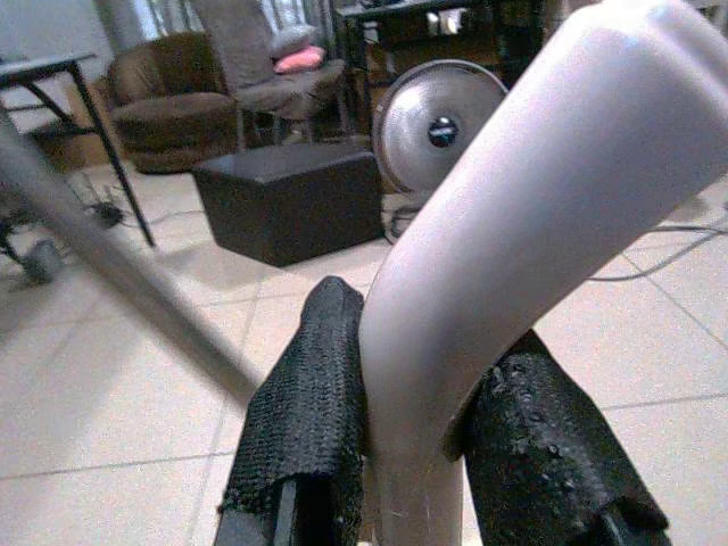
Tell me the distance between the camera and the dustpan handle at (x=512, y=228). Give it in meters. Answer: 0.058 meters.
What is the distance between the camera and the point at (x=364, y=431)? Give it in meters. Answer: 0.071 meters.
How far is the dustpan handle at (x=512, y=228) to the point at (x=464, y=411)? Give it in meters. Answer: 0.029 meters.
What's the distance to the point at (x=204, y=471) from the camera position? Give it in meters. Answer: 0.817 meters.
